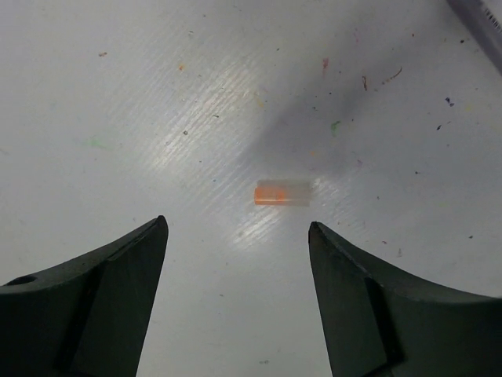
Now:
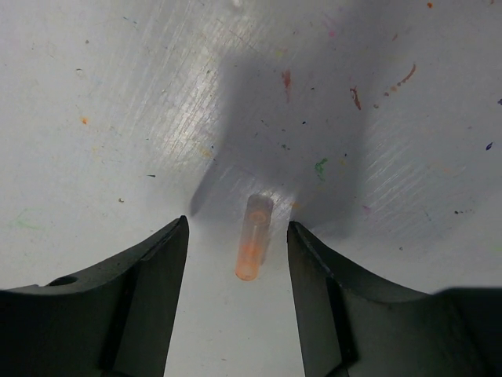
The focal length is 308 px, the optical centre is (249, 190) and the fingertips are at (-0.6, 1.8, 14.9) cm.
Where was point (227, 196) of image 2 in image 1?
[266, 139]
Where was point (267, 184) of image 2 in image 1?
[297, 133]
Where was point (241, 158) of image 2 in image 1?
[284, 112]
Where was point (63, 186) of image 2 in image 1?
[143, 115]
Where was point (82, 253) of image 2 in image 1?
[136, 175]
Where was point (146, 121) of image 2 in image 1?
[225, 75]
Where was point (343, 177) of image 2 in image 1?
[348, 136]
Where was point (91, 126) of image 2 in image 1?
[184, 72]
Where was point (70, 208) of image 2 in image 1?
[141, 134]
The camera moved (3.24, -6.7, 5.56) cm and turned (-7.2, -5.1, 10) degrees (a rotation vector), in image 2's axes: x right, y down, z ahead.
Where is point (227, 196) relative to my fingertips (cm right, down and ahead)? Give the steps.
Match in image 1: (266, 139)
Lens distortion: small
With the camera's turn undone = (266, 139) rotated by (7.2, 5.1, -10) degrees = (282, 93)
Shift in y = 93 − 196 = -103 px
Pixels from centre = 93 − 190 = -97 px
Depth = (focal length × move down − pixels from centre × move ahead) / shift = (308 × (-6.7) − (-97) × 5.56) / (-103) = (-2063.6 − (-539.32)) / (-103) = -1524.28 / (-103) = 14.8 cm
Right of the camera = (x − centre x) × depth / focal length = (227 − 249) × 14.8 / 308 = -1.1 cm
Down from the camera = (y − centre y) × depth / focal length = (196 − 190) × 14.8 / 308 = 0.3 cm
From the fingertips = (right, down, depth) − fingertips = (-1.1, 0.3, 14.8) − (-0.6, 1.8, 14.9) = (-0.5, -1.5, -0.1) cm
Would the fingertips close on that exact spot? maybe
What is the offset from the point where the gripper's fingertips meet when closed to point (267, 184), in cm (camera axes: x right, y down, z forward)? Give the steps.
Match in image 1: (297, 133)
Lens distortion: small
With the camera's turn undone = (297, 133) rotated by (7.2, 5.1, -10) degrees = (313, 80)
Shift in y = 80 − 184 = -104 px
Pixels from centre = 80 − 190 = -110 px
Depth = (focal length × move down − pixels from centre × move ahead) / shift = (308 × (-6.7) − (-110) × 5.56) / (-104) = (-2063.6 − (-611.6)) / (-104) = -1452 / (-104) = 14.0 cm
Right of the camera = (x − centre x) × depth / focal length = (267 − 249) × 14.0 / 308 = 0.8 cm
Down from the camera = (y − centre y) × depth / focal length = (184 − 190) × 14.0 / 308 = -0.3 cm
From the fingertips = (right, down, depth) − fingertips = (0.8, -0.3, 14.0) − (-0.6, 1.8, 14.9) = (1.4, -2.1, -0.9) cm
Would the fingertips close on that exact spot? no
